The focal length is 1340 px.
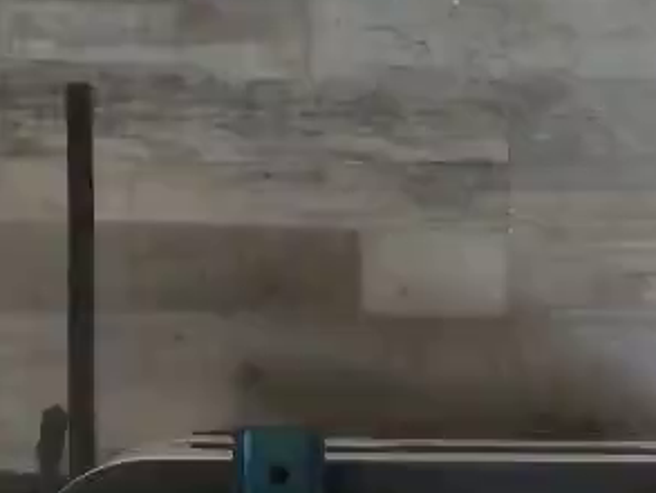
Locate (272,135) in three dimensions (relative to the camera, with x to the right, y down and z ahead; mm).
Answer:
(-41, -82, 1003)

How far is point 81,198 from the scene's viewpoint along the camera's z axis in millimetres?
1018

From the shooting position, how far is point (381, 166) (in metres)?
0.994

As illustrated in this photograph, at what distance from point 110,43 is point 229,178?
0.435 feet

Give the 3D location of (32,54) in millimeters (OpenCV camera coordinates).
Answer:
(-218, -141, 1022)

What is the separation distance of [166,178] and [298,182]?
0.098 metres

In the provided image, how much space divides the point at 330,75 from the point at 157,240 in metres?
0.177

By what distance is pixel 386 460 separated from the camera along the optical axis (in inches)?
26.04

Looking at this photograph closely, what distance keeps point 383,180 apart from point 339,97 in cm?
7.0

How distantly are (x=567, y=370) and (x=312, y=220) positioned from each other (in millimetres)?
218

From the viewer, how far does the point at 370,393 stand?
0.993 metres

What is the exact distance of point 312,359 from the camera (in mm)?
998

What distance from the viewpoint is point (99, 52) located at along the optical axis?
1.017m

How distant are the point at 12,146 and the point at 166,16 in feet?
0.491

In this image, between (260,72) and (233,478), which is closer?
(233,478)

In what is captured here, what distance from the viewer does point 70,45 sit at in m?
1.019

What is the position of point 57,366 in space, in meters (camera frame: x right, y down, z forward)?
(-0.200, 0.089, 1.019)

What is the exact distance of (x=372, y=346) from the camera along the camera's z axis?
0.993 m

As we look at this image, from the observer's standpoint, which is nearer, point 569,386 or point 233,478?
point 233,478

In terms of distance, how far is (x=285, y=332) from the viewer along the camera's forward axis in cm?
100.0
